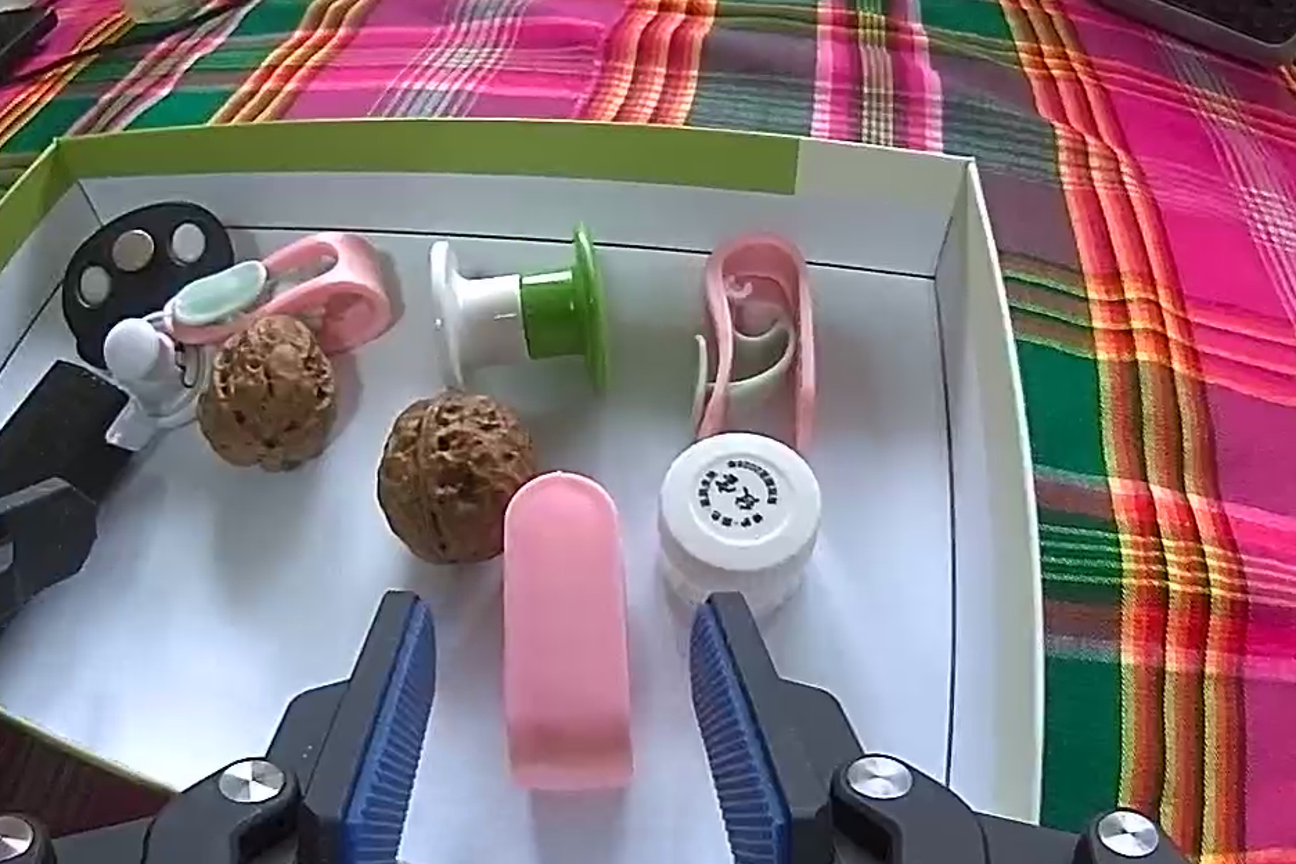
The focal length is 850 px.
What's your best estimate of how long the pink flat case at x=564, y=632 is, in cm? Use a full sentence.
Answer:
A ruler laid along the pink flat case at x=564, y=632 would read about 4.8 centimeters.
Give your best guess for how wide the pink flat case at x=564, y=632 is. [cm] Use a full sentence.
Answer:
Side to side, the width of the pink flat case at x=564, y=632 is about 1.8 centimeters.
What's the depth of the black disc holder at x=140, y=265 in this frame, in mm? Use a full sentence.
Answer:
In camera coordinates, the black disc holder at x=140, y=265 has a depth of 182 millimeters.
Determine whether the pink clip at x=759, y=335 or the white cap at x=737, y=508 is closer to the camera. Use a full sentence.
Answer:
Checking the pink clip at x=759, y=335 against the white cap at x=737, y=508, the one with less depth is the white cap.
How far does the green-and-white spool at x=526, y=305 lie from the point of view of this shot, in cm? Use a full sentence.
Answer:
The green-and-white spool at x=526, y=305 is at a depth of 15.7 centimeters.
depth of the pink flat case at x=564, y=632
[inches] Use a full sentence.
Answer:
Looking through the camera, the pink flat case at x=564, y=632 is about 4.7 inches away.
